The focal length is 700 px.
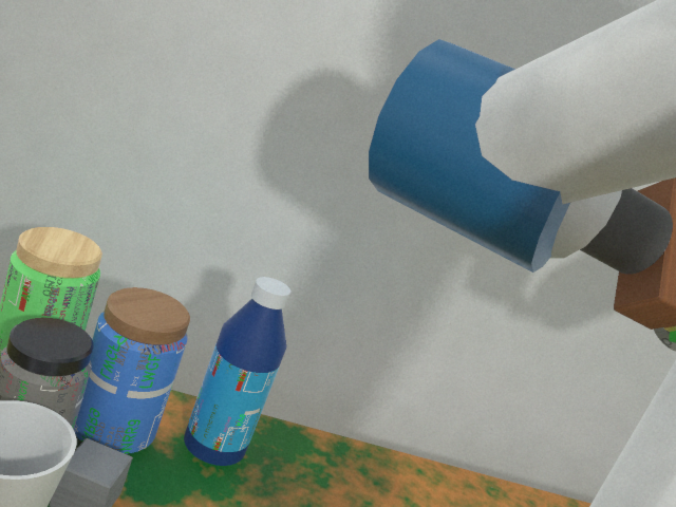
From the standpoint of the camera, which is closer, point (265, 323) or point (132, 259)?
point (265, 323)

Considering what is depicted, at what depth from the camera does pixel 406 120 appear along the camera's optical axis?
0.410 metres

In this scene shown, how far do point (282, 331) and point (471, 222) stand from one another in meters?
0.227

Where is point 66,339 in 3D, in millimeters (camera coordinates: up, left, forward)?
(-62, 197, 508)

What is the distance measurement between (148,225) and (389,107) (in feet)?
1.546

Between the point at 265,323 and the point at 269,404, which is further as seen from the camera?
the point at 269,404

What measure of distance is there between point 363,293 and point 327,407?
170 millimetres

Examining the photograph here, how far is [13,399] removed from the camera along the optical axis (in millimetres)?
489

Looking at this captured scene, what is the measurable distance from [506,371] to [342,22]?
0.485 meters

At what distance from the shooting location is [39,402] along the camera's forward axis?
0.490 m

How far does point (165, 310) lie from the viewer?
1.837ft

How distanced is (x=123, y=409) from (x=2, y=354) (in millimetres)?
99

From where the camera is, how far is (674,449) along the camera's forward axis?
20.6 centimetres

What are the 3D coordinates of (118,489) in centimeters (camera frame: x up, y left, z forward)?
(-17.5, 16.2, 51.9)

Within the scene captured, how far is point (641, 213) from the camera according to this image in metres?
0.448

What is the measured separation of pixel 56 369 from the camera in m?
0.485

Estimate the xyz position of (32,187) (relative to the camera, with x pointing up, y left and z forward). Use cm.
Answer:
(7.4, 34.2, 78.5)

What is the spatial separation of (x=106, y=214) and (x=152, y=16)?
0.747 feet

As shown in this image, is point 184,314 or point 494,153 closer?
point 494,153

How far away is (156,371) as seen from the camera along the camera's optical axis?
543mm

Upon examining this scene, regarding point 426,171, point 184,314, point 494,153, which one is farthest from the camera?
point 184,314

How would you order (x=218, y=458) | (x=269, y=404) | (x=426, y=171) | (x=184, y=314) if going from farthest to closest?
(x=269, y=404) > (x=218, y=458) > (x=184, y=314) > (x=426, y=171)

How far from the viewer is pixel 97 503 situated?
0.492 meters
